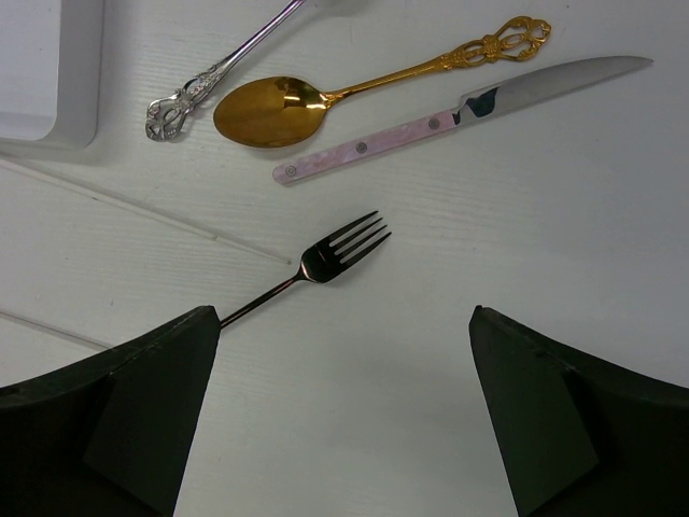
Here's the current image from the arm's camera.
- Measured only along the gripper's pointing direction, how far away from the fingertips is the white tray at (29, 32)? Use cm.
- 20.3 cm
- With respect to the gripper, is the white tray located on the left or on the right?
- left
- Compute the lateral displacement of the ornate silver handle from the center of the fingertips. Use cm.
- left: 11.4 cm
- the pink-handled knife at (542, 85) less than 30 cm from the end effector fingertips
- yes
- gripper to the gold spoon: go left or go right?
- left
